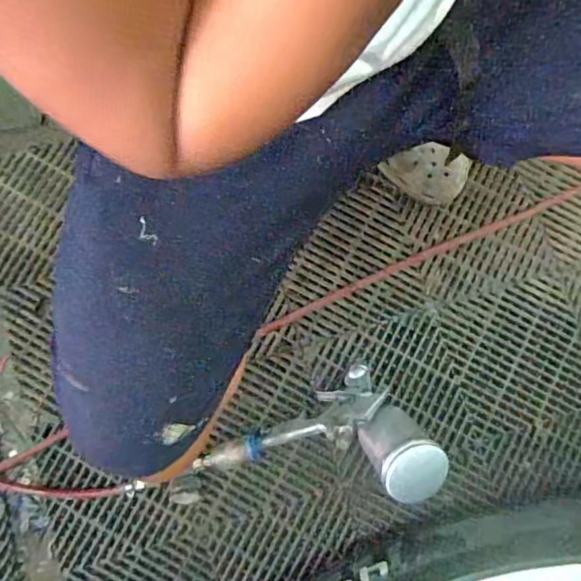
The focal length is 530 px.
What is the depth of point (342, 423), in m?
0.64
